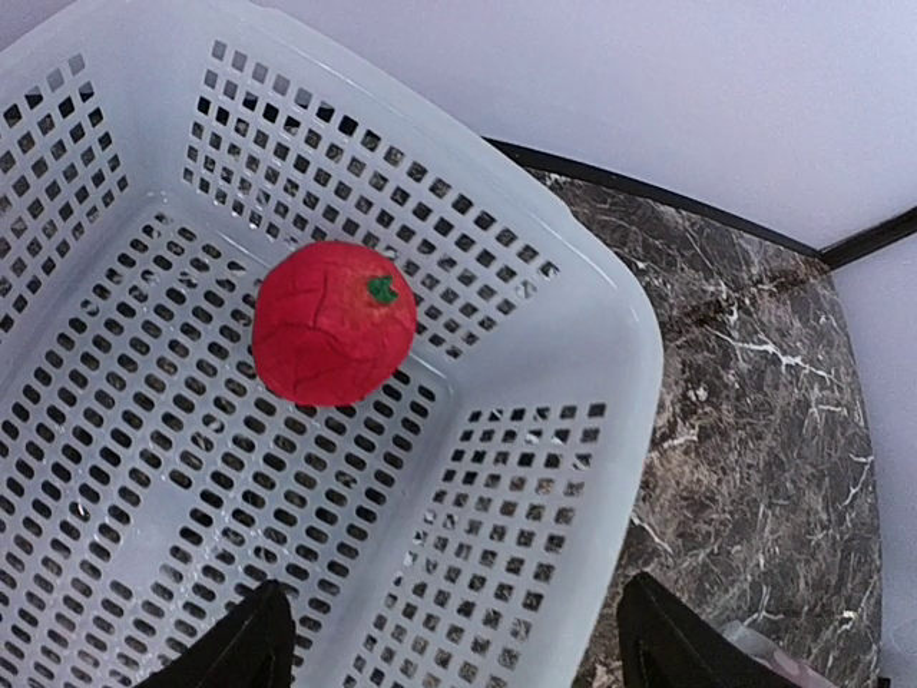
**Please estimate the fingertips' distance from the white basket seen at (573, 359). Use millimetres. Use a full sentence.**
The distance separating the white basket seen at (573, 359) from the fingertips is 123mm.

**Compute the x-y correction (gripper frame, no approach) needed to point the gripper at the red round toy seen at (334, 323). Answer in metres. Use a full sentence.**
The sideways and vertical offset from the gripper's axis to the red round toy seen at (334, 323) is 0.041m to the left and 0.028m up.

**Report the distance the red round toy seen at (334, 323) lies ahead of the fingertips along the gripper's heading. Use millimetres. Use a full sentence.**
Only counting the approach direction, the red round toy seen at (334, 323) is forward of the fingertip plane by 90mm.

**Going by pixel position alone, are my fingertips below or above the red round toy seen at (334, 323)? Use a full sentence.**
The fingertips appear below the red round toy seen at (334, 323) in the photo.

